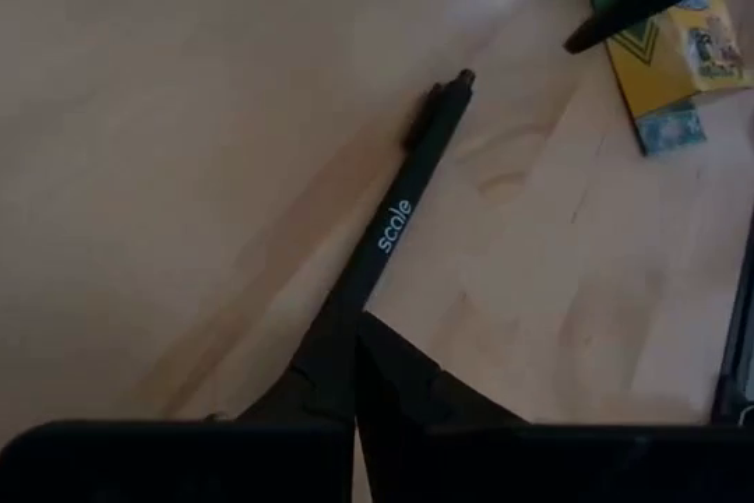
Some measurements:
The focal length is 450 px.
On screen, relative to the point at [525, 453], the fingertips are higher.
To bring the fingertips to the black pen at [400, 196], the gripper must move 0.016 m right, 0.025 m up and 0.040 m forward.
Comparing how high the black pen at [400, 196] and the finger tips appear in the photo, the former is higher.
